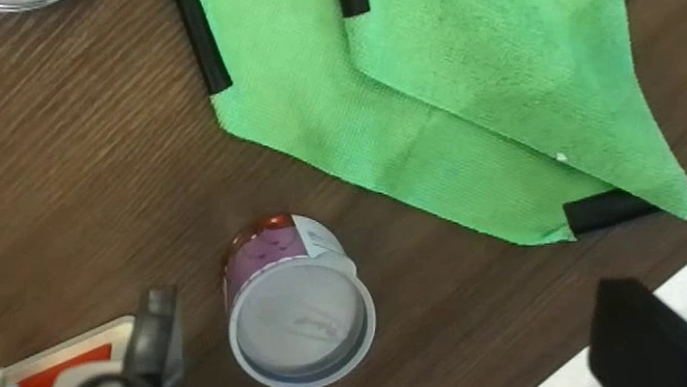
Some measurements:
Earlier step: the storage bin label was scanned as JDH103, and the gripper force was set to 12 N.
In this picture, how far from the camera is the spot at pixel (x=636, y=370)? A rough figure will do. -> Roughly 15 cm.
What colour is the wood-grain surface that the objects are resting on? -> Brown
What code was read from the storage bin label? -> The storage bin label was read as JDH103.
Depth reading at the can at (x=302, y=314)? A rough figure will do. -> Roughly 34 cm.
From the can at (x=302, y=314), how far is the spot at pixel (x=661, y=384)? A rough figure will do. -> Roughly 21 cm.
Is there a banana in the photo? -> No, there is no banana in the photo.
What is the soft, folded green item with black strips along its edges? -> A cloth
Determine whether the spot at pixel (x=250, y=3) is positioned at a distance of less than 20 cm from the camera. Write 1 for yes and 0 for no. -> 0
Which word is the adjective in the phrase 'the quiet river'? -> Quiet
